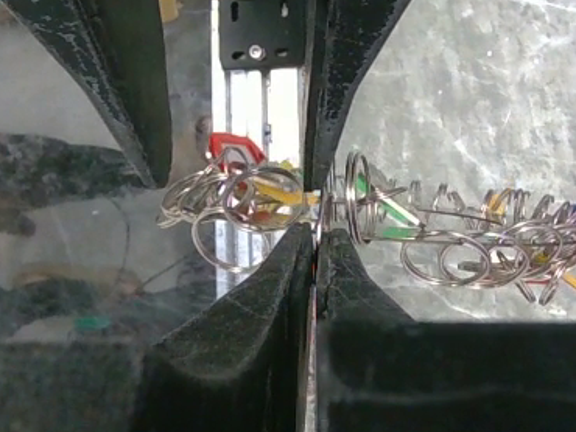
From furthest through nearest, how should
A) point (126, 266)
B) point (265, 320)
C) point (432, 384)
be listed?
point (126, 266)
point (265, 320)
point (432, 384)

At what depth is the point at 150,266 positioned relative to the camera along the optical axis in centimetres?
52.4

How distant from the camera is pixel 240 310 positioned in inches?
3.75

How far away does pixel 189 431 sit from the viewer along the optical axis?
0.045 m

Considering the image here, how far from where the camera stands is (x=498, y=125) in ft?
1.383

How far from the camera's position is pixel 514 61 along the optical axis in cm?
41.6

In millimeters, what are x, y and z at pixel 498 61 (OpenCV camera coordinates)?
(151, -111, 419)

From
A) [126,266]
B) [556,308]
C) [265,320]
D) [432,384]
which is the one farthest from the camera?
[126,266]

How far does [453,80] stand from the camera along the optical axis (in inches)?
16.93

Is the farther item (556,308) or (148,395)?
(556,308)

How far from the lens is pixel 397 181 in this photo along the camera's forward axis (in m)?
0.447

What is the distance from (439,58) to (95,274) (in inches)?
13.25

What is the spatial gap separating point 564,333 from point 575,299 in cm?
41.7

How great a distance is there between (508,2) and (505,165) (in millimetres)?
118

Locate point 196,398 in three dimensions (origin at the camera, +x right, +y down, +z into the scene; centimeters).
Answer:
(-0.7, 1.3, 4.7)

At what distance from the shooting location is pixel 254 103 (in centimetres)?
47.8

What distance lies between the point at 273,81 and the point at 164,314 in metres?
0.212

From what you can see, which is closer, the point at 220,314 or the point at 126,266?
the point at 220,314

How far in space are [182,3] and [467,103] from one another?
245 millimetres

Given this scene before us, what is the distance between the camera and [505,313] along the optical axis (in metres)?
0.447

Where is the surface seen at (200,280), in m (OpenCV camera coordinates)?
(-0.070, 0.051, 0.510)

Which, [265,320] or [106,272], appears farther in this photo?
[106,272]

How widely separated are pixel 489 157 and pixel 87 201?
33.6 centimetres
